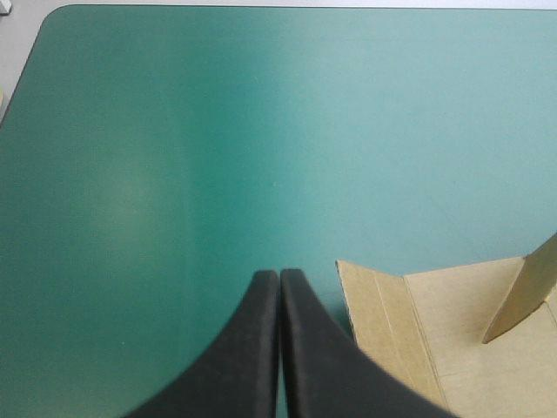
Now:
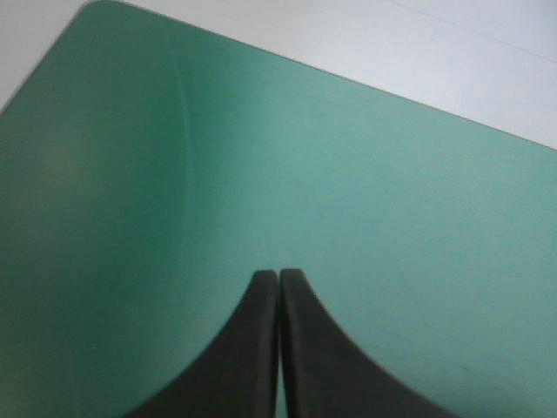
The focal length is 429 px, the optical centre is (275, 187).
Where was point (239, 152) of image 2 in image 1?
[227, 121]
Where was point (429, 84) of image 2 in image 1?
out of view
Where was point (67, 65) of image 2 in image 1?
[45, 87]
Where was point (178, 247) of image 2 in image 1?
[182, 230]
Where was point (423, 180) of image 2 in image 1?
[436, 92]
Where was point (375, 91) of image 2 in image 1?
[363, 14]
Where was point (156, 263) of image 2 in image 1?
[162, 251]
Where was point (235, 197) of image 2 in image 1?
[230, 166]
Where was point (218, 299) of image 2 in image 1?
[231, 271]
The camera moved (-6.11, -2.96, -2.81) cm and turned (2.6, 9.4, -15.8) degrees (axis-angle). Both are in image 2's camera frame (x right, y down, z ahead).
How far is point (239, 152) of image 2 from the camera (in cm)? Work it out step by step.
Same point in image 1: (227, 121)
Lens distortion: small
Corrected for the turn = (227, 121) rotated by (-2.6, -9.4, 15.8) degrees = (173, 118)
Disparity in x = 173 - 239 = -66 px
Pixels from centre = 173 - 275 = -102 px
Depth = (focal length · move right - pixels from centre · move ahead) / disparity = (429 · (-6.11) - (-102) · (-2.81)) / (-66) = (-2621.19 - 286.62) / (-66) = -2907.81 / (-66) = 44.1 cm
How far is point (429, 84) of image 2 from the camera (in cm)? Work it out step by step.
Same point in image 1: out of view, so can't triangulate
Depth ≈ 55.8 cm
